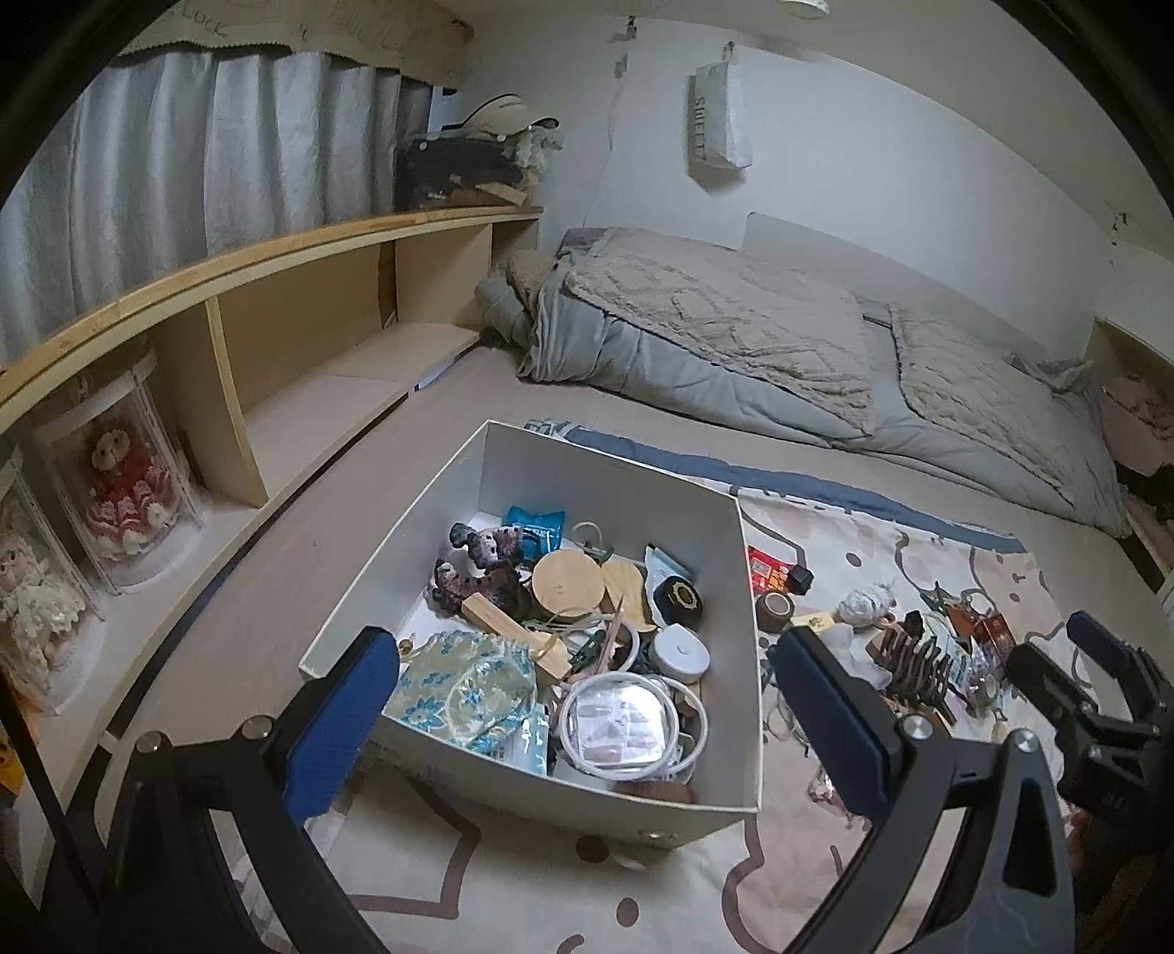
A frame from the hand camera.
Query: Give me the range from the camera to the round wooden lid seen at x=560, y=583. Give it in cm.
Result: Estimated at 39.3cm.
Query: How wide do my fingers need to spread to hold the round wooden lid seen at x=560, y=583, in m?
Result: Best guess: 0.066m.
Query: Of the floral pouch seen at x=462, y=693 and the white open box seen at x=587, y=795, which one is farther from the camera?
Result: The floral pouch sits farther back.
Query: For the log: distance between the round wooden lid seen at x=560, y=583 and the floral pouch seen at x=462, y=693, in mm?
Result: Roughly 166mm.
